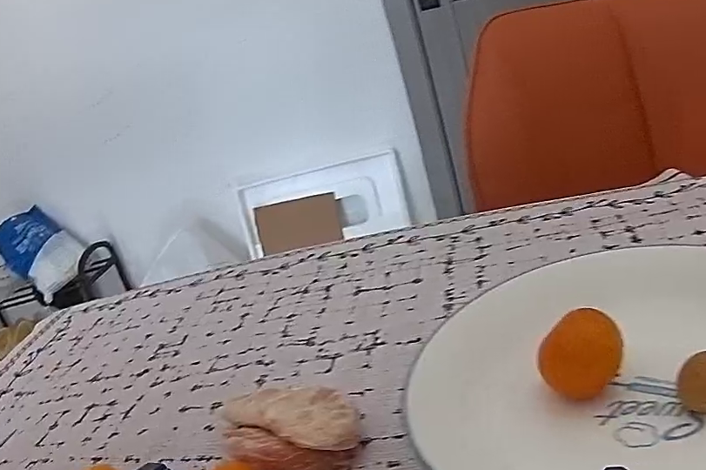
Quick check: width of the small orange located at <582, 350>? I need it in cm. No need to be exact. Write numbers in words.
Three centimetres.

